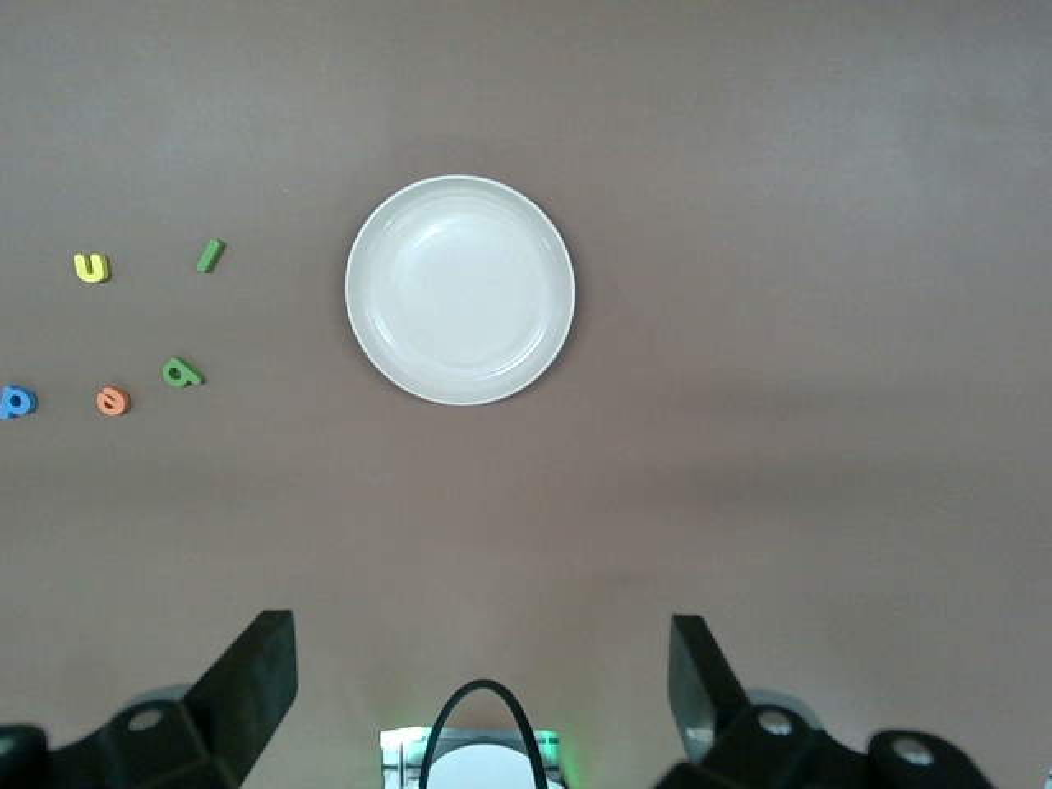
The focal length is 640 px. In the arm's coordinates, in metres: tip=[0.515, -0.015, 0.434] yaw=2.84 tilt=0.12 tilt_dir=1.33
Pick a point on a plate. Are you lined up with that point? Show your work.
Plate: at (462, 291)
Where the gripper would land: (509, 352)
Gap right in the image ≈ -0.042 m
Gap up in the image ≈ 0.056 m
Image right, in the arm's axes = (cos(yaw), sin(yaw)) = (cos(2.84), sin(2.84)) = (-0.955, 0.297)
Image up, in the arm's axes = (-sin(yaw), cos(yaw)) = (-0.297, -0.955)
Move = gap right · image right + gap up · image up = -0.042 · (-0.955, 0.297) + 0.056 · (-0.297, -0.955) = (0.023, -0.066) m
Goal = tip + move = (0.515, -0.015) + (0.023, -0.066) = (0.538, -0.081) m
Distance to move = √(0.023² + (-0.066)²) = 0.070 m
Lined up (within 0.02 m)? 0.070 ≥ 0.02, so no
